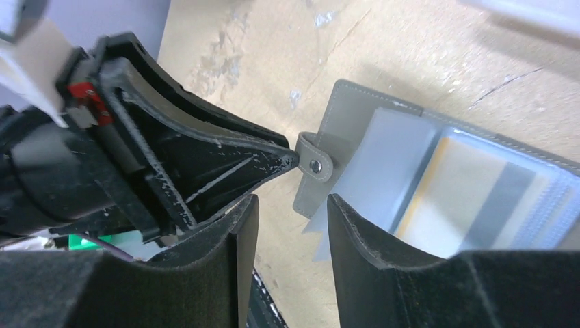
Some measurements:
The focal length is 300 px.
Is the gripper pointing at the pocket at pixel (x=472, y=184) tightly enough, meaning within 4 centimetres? no
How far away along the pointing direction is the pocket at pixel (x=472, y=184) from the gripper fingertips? 1.2 centimetres
